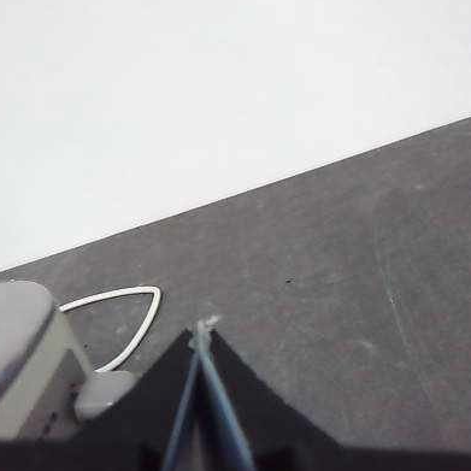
1. Exercise: find the lateral displacement from the fingertips to the button at [104, 393].
A: 5.3 centimeters to the left B: 5.3 centimeters to the right
A
2. Does the TCP fall short of the button at [104, 393] after 7.5 centimeters along its heading?
A: No B: Yes
B
